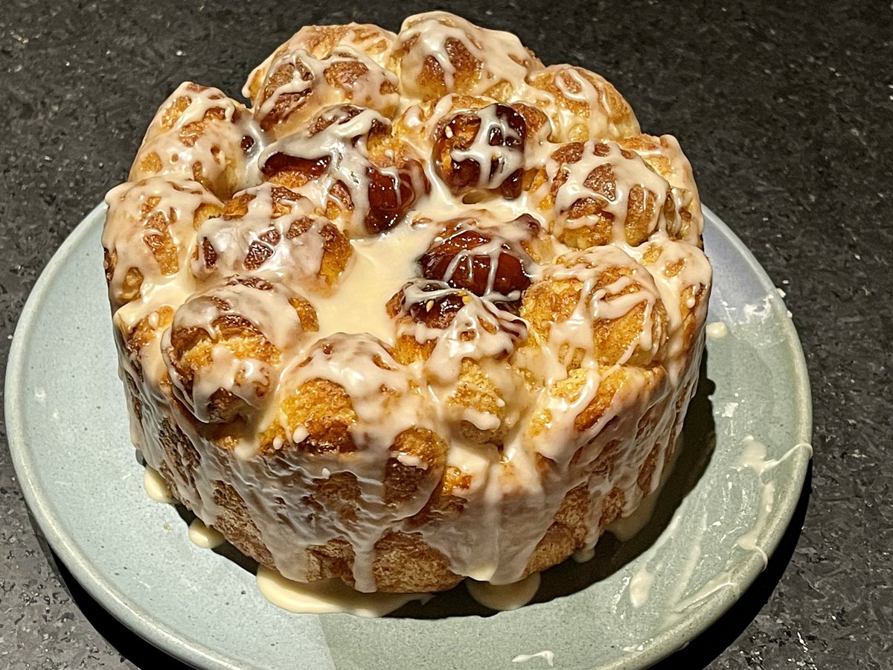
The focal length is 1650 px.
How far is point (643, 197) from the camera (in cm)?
58.5
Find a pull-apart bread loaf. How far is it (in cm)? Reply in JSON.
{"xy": [406, 307], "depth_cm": 55.5}
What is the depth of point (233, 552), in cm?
60.3
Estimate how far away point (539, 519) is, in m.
0.568
